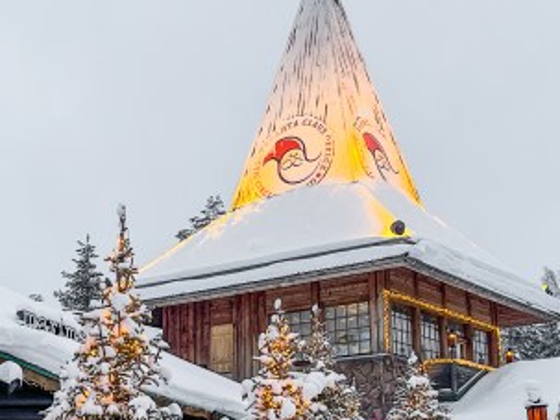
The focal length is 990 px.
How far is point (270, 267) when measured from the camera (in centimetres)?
2520

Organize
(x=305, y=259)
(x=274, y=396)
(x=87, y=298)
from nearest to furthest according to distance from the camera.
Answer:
1. (x=274, y=396)
2. (x=305, y=259)
3. (x=87, y=298)

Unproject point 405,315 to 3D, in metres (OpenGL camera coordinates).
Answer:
(3.22, -2.71, -25.60)

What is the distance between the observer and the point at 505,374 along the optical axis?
88.1 feet

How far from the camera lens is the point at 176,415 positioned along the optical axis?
811 cm

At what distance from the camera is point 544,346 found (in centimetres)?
5145

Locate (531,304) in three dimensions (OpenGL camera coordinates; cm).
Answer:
(719, -272, -2885)

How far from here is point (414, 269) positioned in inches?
943

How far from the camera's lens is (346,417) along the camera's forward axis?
13.1 metres

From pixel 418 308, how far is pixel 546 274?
41497 mm

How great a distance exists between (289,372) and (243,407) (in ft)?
18.3

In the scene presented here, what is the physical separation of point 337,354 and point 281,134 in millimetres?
7824

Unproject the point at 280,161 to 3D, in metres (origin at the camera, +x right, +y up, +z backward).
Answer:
(-0.01, 1.41, -29.60)

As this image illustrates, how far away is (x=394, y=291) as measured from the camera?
25018 mm

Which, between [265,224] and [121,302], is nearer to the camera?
[121,302]

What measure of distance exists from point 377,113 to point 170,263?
765cm

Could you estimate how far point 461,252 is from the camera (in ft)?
89.5

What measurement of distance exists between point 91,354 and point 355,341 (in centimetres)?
1729

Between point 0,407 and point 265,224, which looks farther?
point 265,224

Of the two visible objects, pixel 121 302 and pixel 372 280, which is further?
pixel 372 280

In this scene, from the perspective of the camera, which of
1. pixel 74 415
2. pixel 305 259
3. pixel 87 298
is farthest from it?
pixel 87 298

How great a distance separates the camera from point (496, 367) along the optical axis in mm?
28829

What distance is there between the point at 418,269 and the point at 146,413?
16.9 metres
